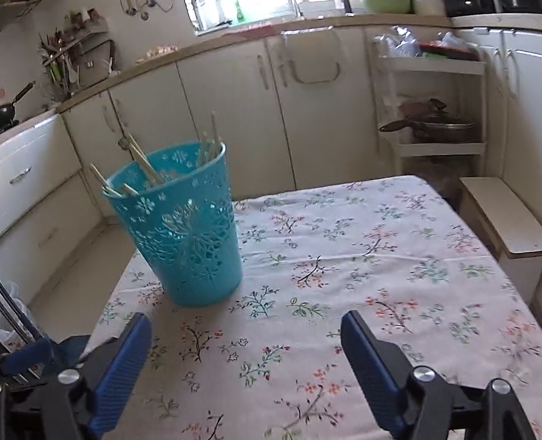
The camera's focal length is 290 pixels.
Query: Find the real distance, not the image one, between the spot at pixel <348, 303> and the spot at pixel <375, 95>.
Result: Straight line: 0.970 meters.
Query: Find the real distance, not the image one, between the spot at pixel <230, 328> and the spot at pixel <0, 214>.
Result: Straight line: 1.182 meters.
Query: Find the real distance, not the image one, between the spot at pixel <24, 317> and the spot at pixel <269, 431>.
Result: Straight line: 0.731 meters.
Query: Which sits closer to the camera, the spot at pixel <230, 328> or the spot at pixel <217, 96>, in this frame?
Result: The spot at pixel <230, 328>.
